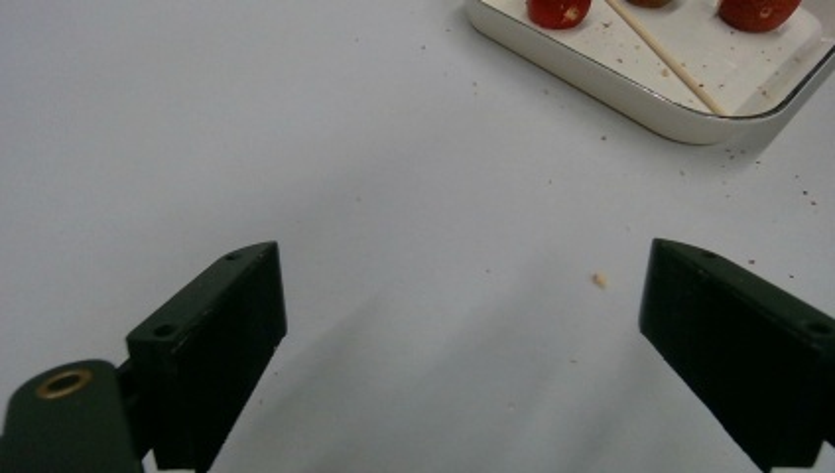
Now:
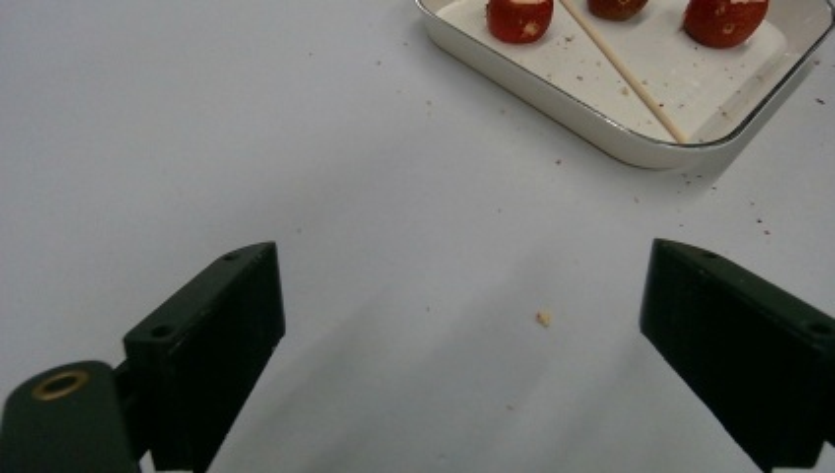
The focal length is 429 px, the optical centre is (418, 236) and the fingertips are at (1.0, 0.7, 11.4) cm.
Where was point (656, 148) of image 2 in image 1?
[702, 121]
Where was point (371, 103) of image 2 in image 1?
[418, 85]
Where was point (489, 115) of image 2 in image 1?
[533, 95]
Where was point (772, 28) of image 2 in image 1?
[807, 14]
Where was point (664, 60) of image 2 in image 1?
[701, 43]
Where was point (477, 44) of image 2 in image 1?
[521, 26]
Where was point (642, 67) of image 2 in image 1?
[680, 51]
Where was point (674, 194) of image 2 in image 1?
[718, 168]
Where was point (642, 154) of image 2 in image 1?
[687, 129]
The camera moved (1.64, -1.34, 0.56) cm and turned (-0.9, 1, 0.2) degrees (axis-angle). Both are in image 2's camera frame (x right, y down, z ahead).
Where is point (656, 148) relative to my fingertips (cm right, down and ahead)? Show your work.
Match in image 1: (702, 121)
Lens distortion: small
With the camera's turn undone = (702, 121) rotated by (0.9, -1, -0.2) degrees = (692, 114)
Parallax in x = 692 - 656 = 36 px
Pixels from centre = 692 - 418 = 274 px
Depth = (focal length × move right - pixels from centre × move ahead) / parallax = (429 × 1.64 - 274 × 0.56) / 36 = (703.56 - 153.44) / 36 = 550.12 / 36 = 15.3 cm
Right of the camera = (x - centre x) × depth / focal length = (656 - 418) × 15.3 / 429 = 8.5 cm
Down from the camera = (y - centre y) × depth / focal length = (148 - 236) × 15.3 / 429 = -3.1 cm
From the fingertips = (right, down, depth) - fingertips = (8.5, -3.1, 15.3) - (1.0, 0.7, 11.4) = (7.5, -3.8, 3.9) cm
Between the fingers? no
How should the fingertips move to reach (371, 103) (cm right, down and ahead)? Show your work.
Match in image 1: (418, 85)
Lens distortion: small
With the camera's turn undone = (418, 85) rotated by (0.9, -1, -0.2) degrees = (410, 77)
Parallax in x = 410 - 371 = 39 px
Pixels from centre = 410 - 418 = -8 px
Depth = (focal length × move right - pixels from centre × move ahead) / parallax = (429 × 1.64 - (-8) × 0.56) / 39 = (703.56 - (-4.48)) / 39 = 708.04 / 39 = 18.2 cm
Right of the camera = (x - centre x) × depth / focal length = (371 - 418) × 18.2 / 429 = -2.0 cm
Down from the camera = (y - centre y) × depth / focal length = (103 - 236) × 18.2 / 429 = -5.6 cm
From the fingertips = (right, down, depth) - fingertips = (-2.0, -5.6, 18.2) - (1.0, 0.7, 11.4) = (-3.0, -6.3, 6.8) cm
Between the fingers? no
